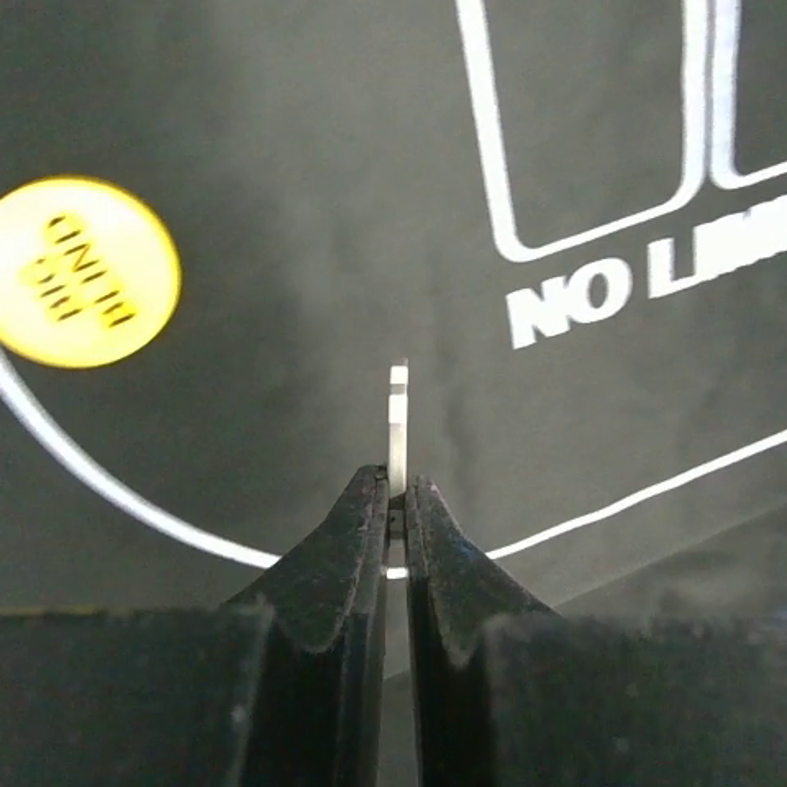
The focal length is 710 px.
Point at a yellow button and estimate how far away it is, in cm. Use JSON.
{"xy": [69, 258], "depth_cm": 18.2}
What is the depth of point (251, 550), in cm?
25.5
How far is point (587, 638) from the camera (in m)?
0.033
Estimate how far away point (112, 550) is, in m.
0.236
